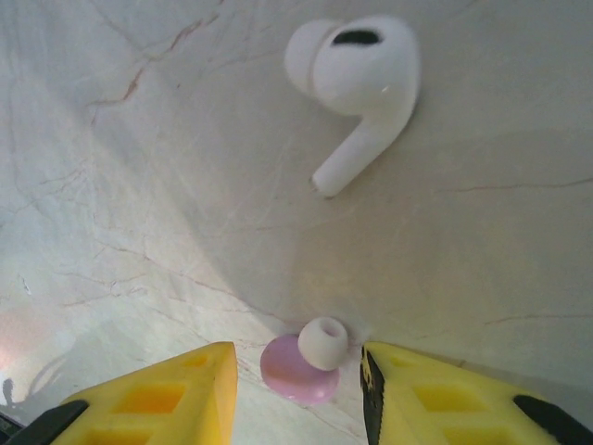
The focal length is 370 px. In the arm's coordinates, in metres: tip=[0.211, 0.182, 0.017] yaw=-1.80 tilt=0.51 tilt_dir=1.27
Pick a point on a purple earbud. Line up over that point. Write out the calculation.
Purple earbud: pixel (301, 369)
Going straight down, the gripper lands at: (298, 361)
Gap right in the picture ≈ 0.002 m
Gap up in the picture ≈ -0.001 m
Picture right, in the arm's axes = (cos(yaw), sin(yaw)) = (cos(-1.80), sin(-1.80)) = (-0.227, -0.974)
Picture up, in the arm's axes = (-sin(yaw), cos(yaw)) = (0.974, -0.227)
Move = gap right · picture right + gap up · picture up = 0.002 · (-0.227, -0.974) + (-0.001) · (0.974, -0.227) = (-0.001, -0.002) m
New position = tip + move = (0.211, 0.182) + (-0.001, -0.002) = (0.210, 0.180) m
Length of the move = √((-0.001)² + (-0.002)²) = 0.002 m
Lined up before moving (within 0.02 m)? 0.002 < 0.02, so yes
